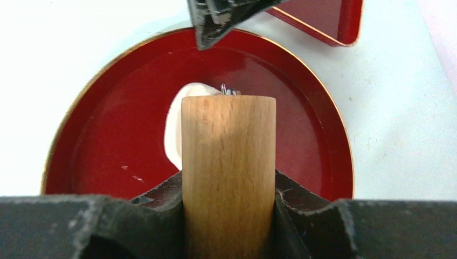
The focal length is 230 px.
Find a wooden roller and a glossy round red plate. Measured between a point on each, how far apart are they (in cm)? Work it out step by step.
Wooden roller: pixel (229, 121), depth ≈ 7.5 cm
Glossy round red plate: pixel (108, 160), depth ≈ 19.4 cm
Offset in the image plane ≈ 10.6 cm
Depth offset = 19.4 - 7.5 = 11.9 cm
Total distance = sqrt(offset in the image plane^2 + depth offset^2) = sqrt(10.6^2 + 11.9^2) = 15.9 cm
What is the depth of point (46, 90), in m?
0.183
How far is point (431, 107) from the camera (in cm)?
39.9
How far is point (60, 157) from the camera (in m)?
0.168
